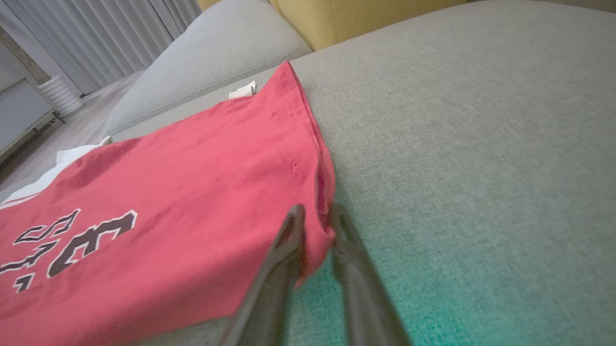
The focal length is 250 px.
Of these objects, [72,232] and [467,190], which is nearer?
[467,190]

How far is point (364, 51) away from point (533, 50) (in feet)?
0.533

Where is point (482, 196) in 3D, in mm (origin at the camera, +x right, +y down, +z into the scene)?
(89, 12, 123)

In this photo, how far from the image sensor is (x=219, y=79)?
1.851ft

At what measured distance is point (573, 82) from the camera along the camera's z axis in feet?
0.535

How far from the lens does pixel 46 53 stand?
2975mm

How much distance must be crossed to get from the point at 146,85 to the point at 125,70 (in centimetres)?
350.3

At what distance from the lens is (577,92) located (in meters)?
0.156

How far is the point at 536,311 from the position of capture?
85 mm

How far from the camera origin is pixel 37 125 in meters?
2.236

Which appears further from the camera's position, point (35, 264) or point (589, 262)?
point (35, 264)

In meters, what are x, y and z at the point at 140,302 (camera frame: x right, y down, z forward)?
(-0.080, 0.062, 0.114)

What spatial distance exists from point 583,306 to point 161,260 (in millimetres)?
190

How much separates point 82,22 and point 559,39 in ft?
14.028

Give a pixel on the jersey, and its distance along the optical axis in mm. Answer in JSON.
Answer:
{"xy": [168, 182], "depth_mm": 195}

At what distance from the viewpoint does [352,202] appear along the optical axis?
0.143 meters

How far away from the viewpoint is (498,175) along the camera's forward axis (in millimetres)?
129

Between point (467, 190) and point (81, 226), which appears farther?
point (81, 226)
